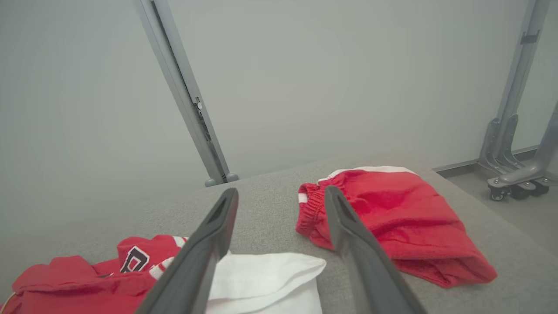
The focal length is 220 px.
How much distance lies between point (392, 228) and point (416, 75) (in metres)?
0.594

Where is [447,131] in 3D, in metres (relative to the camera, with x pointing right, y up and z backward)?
(0.563, 0.143, -0.699)

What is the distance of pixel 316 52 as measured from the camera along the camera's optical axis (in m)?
0.566

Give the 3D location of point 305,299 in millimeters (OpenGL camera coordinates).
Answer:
(22, -99, -170)

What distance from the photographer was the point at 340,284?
0.206 meters

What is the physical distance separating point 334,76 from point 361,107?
0.414 ft

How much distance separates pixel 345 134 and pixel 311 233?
512 millimetres

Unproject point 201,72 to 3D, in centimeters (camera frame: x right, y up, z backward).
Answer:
(-20.2, 27.1, -57.3)

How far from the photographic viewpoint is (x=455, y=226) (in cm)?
19.8

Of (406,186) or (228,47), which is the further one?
(228,47)

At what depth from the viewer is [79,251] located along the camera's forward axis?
1.084 ft

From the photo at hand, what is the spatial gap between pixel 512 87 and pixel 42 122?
1.405 metres

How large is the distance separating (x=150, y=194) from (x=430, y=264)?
2.575ft

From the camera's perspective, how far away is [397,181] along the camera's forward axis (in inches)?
10.88

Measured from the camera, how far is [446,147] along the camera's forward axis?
0.729m

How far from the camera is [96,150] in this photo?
642 mm

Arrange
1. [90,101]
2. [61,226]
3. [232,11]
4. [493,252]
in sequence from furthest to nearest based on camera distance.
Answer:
[90,101], [232,11], [61,226], [493,252]

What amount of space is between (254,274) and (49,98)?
0.765 meters

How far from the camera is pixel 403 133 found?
695mm

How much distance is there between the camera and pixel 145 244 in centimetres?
20.8

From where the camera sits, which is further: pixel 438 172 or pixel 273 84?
pixel 438 172

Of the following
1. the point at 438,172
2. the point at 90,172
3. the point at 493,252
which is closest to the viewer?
the point at 493,252

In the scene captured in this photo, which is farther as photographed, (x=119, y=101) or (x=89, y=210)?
(x=89, y=210)
